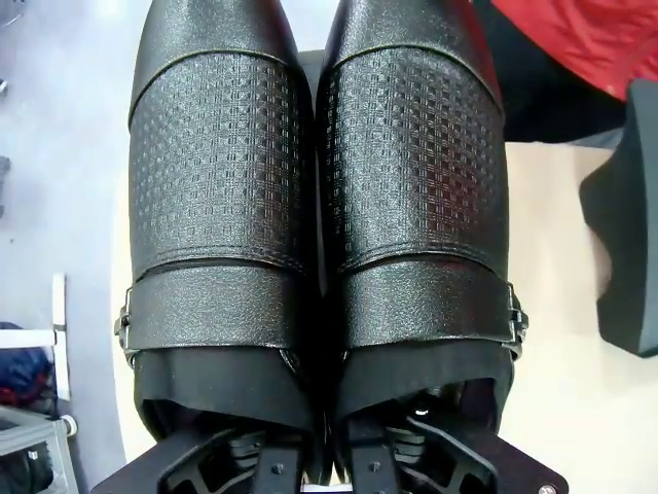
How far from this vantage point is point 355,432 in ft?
0.34

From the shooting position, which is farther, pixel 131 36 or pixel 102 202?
pixel 131 36

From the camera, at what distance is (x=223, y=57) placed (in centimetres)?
11.2

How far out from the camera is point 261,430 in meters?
0.11

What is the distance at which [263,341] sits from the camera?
10.3cm

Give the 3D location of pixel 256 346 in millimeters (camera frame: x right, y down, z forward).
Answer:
(-20, 27, 102)

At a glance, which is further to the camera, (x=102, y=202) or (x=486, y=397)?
(x=102, y=202)

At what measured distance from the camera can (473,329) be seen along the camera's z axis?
10.7cm

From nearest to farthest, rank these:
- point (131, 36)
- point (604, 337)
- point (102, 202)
1. point (604, 337)
2. point (102, 202)
3. point (131, 36)

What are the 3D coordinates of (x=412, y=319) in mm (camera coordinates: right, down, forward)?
(25, 20, 107)

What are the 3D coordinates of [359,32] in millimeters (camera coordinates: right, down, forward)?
(11, -81, 120)

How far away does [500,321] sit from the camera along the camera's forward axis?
0.11 m

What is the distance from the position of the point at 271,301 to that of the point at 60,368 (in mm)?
1660

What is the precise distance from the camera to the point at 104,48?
147.7cm

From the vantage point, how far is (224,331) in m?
0.10

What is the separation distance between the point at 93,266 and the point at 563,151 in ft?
5.15

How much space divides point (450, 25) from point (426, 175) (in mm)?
65

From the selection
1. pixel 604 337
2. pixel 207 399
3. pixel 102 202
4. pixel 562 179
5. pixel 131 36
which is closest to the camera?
pixel 207 399

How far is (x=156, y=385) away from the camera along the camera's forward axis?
0.331 ft

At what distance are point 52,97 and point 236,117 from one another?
2.10m

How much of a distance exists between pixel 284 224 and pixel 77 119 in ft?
6.13

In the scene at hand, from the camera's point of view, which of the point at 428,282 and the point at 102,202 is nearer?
the point at 428,282

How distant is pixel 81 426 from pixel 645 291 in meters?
1.79
